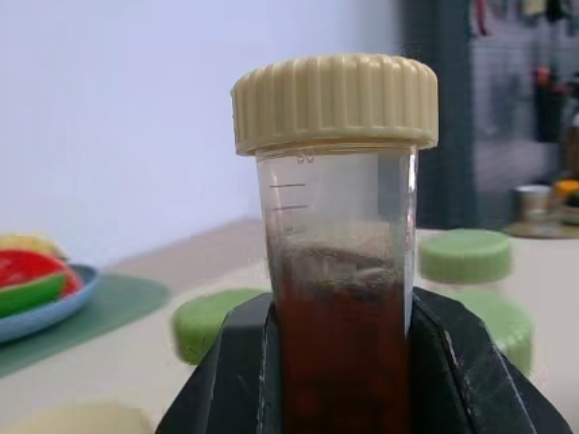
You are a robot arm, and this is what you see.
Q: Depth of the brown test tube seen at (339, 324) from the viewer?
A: 0.078 m
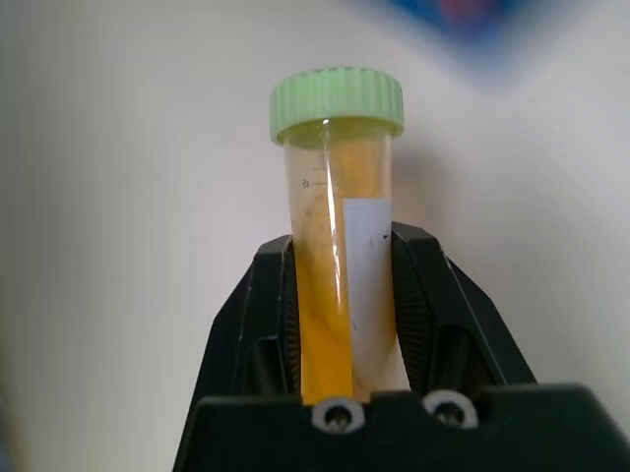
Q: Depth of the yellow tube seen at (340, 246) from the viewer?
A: 0.084 m
